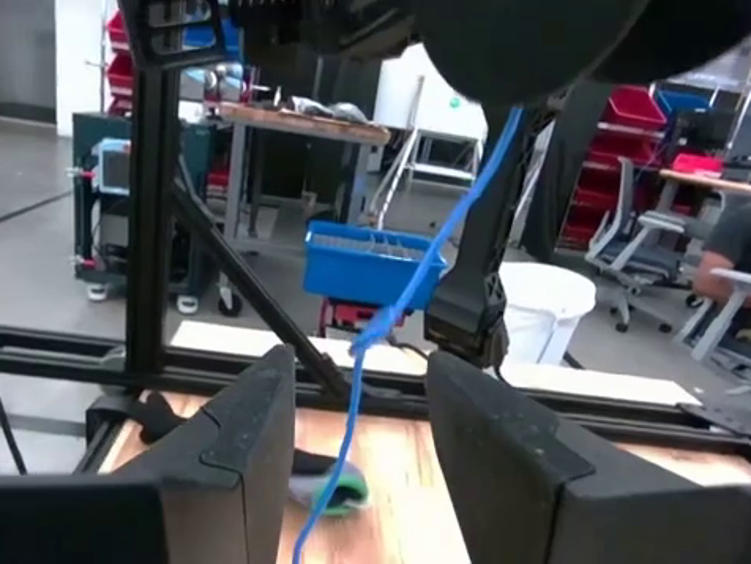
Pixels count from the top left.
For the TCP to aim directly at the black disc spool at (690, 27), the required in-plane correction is 5 cm to the right and 7 cm up.
